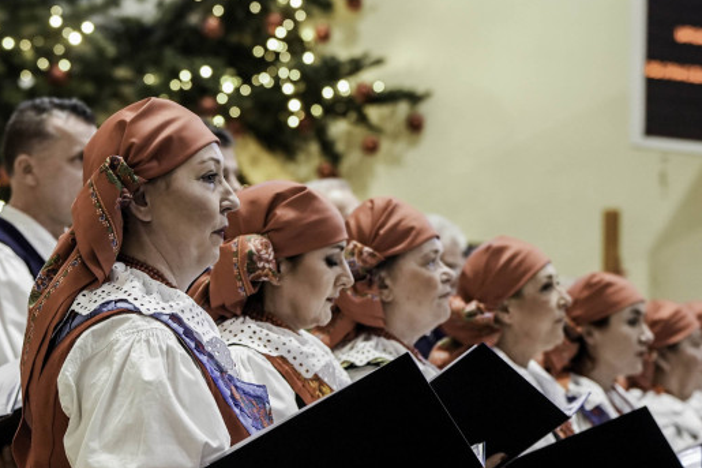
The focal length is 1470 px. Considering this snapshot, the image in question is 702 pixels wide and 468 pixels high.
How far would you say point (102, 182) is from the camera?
2163 mm

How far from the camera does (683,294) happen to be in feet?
25.3

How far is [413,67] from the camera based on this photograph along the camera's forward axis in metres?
7.84

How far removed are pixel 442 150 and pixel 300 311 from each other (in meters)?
5.07

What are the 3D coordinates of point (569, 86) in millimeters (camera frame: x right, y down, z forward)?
(1144, -774, 7761)

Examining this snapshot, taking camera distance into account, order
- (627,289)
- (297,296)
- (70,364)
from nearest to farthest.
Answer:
(70,364), (297,296), (627,289)

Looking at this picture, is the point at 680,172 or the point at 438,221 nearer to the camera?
the point at 438,221

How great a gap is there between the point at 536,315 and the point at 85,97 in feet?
12.8

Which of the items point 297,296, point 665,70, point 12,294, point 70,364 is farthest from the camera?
point 665,70

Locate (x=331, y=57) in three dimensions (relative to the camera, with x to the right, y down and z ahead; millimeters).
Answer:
(-97, -894, 7464)

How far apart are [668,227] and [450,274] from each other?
14.6 ft

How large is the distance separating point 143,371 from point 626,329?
2.72 meters

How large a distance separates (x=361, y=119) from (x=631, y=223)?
1.50 metres

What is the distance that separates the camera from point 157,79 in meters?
7.09

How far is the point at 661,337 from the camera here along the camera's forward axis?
16.9 ft

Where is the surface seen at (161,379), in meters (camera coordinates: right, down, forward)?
(-0.25, 0.20, 1.98)

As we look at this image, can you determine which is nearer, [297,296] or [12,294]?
[297,296]

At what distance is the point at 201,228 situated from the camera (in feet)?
7.23

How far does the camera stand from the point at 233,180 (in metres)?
3.44

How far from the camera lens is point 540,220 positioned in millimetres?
7733

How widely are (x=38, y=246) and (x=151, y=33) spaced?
3.87 meters

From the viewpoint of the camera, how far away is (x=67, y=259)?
7.26 ft

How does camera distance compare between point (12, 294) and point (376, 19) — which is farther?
point (376, 19)
